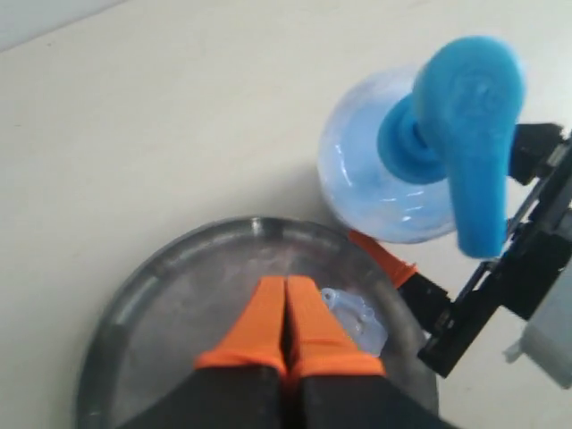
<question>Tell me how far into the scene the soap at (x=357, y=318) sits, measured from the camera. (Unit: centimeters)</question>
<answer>about 35.8 centimeters</answer>
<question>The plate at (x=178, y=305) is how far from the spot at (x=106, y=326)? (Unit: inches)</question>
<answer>about 2.2 inches</answer>
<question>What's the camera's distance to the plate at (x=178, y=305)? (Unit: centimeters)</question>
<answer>about 35.4 centimeters</answer>
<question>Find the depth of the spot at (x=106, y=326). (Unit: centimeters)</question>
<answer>about 34.9 centimeters</answer>
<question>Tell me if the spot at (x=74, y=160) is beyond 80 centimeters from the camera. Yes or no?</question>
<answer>no</answer>
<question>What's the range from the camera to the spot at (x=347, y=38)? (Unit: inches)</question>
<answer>about 17.7 inches</answer>
